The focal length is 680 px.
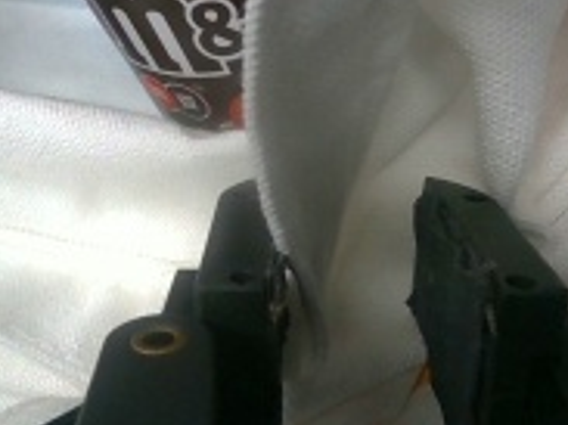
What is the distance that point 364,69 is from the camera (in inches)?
3.10

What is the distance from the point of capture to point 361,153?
88 mm

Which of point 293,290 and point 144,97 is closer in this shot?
point 293,290

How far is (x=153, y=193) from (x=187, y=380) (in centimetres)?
5.9

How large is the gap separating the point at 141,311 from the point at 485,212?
50 mm

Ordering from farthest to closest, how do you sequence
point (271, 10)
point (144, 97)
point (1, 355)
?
1. point (144, 97)
2. point (1, 355)
3. point (271, 10)

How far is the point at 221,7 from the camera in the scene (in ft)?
0.34

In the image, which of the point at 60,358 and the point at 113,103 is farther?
the point at 113,103

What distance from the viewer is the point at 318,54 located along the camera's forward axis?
0.07 meters

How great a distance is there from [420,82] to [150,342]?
0.186 ft

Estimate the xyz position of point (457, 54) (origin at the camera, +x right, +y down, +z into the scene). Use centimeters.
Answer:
(2.6, -2.4, 10.2)

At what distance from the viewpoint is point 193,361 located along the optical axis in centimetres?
6.8

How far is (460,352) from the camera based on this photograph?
79 millimetres

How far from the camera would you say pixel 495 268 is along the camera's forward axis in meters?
0.07

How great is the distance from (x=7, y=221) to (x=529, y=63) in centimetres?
9.4

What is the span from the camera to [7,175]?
12.2 cm

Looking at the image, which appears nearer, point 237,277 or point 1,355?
point 237,277

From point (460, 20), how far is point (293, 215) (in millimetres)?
39

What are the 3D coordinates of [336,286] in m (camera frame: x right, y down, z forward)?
(0.008, 0.011, 0.097)

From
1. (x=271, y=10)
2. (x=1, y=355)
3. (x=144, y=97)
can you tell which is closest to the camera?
(x=271, y=10)

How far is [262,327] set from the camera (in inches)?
2.94

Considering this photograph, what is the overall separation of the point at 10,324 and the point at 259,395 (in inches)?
2.25

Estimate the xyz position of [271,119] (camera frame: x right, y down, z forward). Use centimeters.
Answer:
(-0.1, -1.0, 7.2)
